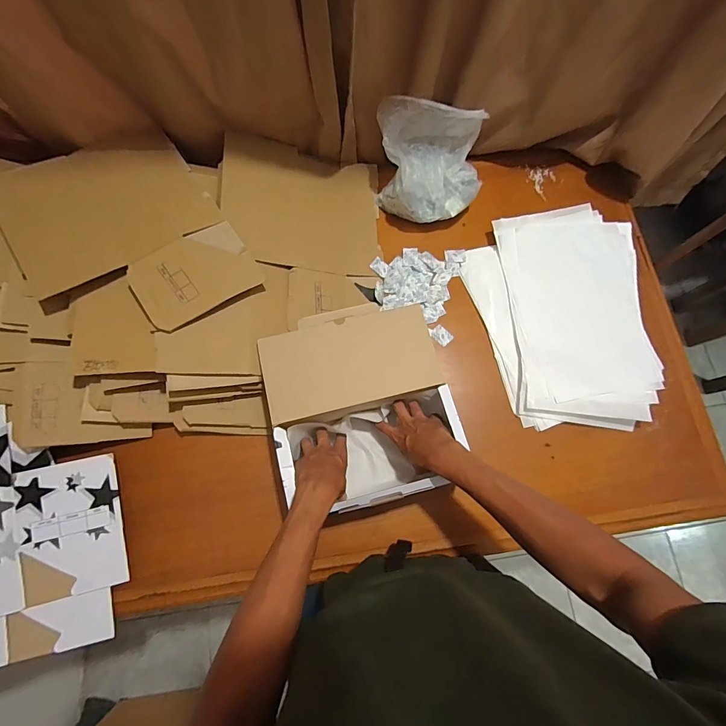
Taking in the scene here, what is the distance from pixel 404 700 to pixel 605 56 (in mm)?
891

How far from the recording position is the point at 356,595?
414mm

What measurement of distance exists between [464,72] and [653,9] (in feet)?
0.864

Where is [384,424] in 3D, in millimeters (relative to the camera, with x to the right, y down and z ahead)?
(36, 103, 639)

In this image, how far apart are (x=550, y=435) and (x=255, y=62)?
0.781 meters

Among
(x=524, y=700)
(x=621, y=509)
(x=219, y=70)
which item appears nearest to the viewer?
(x=524, y=700)

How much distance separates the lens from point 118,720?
1.084m

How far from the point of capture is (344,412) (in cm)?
63.5

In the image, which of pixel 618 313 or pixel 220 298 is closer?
pixel 220 298

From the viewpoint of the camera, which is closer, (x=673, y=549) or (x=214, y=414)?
(x=214, y=414)

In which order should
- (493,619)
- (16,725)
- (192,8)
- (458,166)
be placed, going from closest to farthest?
(493,619), (192,8), (458,166), (16,725)

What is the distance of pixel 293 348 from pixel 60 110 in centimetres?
55.1

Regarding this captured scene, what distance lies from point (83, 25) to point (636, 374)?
1.034 meters

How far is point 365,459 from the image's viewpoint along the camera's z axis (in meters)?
0.666

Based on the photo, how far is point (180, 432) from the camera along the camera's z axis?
663mm

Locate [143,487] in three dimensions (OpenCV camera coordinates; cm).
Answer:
(-36.6, 20.8, 64.0)

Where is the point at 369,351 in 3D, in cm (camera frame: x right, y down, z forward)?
(1.2, -2.0, 64.9)

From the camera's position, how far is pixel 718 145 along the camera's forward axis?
2.592ft

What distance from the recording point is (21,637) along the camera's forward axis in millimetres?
586

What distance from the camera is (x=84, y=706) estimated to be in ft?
3.972

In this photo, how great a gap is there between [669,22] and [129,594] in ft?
3.950

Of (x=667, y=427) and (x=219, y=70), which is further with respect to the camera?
(x=667, y=427)

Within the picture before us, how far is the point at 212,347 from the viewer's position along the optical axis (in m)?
0.618
